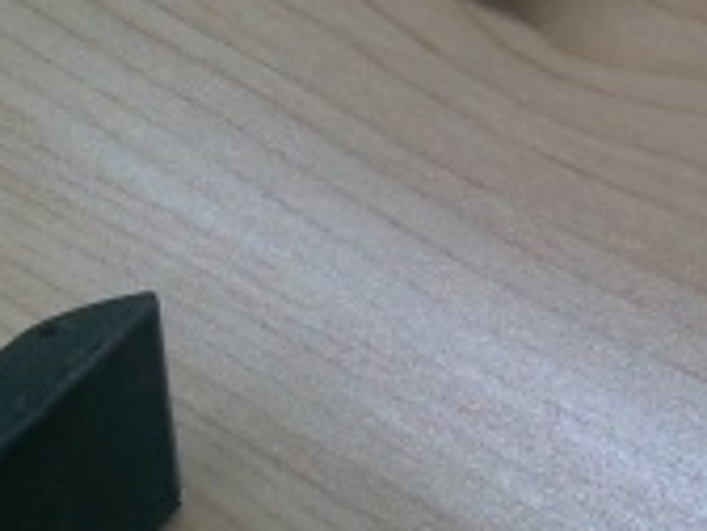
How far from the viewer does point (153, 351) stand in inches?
3.33

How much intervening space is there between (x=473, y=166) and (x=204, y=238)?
0.114 feet

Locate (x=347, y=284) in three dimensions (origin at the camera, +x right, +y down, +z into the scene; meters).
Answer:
(0.000, 0.002, 0.112)

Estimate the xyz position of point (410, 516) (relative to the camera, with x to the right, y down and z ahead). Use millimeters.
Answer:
(6, 27, 97)

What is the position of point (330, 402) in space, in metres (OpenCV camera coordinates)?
(-0.002, 0.015, 0.105)

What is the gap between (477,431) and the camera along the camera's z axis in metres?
0.100

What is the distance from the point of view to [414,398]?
0.103m

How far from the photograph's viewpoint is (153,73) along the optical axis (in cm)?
13.2

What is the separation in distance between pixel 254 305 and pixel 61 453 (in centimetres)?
4.4

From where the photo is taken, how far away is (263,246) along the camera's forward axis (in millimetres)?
116

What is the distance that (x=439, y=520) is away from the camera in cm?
9.6

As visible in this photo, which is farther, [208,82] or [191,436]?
[208,82]

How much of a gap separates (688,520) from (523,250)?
0.037 m

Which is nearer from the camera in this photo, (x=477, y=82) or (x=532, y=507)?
(x=532, y=507)

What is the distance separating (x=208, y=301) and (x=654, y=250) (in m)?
0.054

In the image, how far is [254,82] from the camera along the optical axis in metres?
0.129

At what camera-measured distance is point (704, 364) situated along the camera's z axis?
10.0 centimetres

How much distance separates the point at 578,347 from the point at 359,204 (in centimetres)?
3.3

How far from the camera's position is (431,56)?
0.416ft

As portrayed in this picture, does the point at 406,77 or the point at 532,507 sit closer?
the point at 532,507

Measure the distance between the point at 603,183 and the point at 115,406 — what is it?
0.215ft
